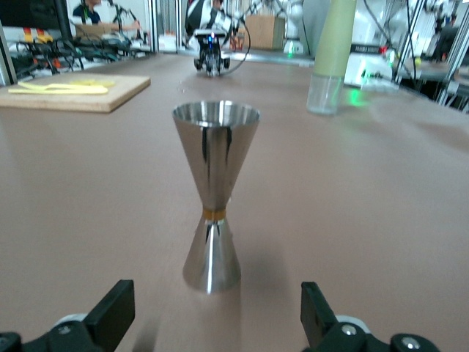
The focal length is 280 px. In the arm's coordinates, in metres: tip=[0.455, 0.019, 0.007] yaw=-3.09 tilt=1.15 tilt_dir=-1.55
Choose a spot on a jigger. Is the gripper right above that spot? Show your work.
Jigger: pixel (213, 213)
Going straight down, the gripper lands at: (218, 307)
Offset right in the image ~ -0.006 m
Offset up in the image ~ 0.026 m
Image right, in the arm's axes = (cos(yaw), sin(yaw)) = (cos(-3.09), sin(-3.09)) = (-0.999, -0.052)
Image up, in the arm's axes = (-sin(yaw), cos(yaw)) = (0.052, -0.999)
Move = offset right * image right + offset up * image up = -0.006 * (-0.999, -0.052) + 0.026 * (0.052, -0.999) = (0.007, -0.026) m
Goal = tip + move = (0.455, 0.019) + (0.007, -0.026) = (0.462, -0.007) m
Length of the move = sqrt(0.007**2 + (-0.026)**2) = 0.027 m
Lined up (within 0.02 m)? 0.027 >= 0.02, so no
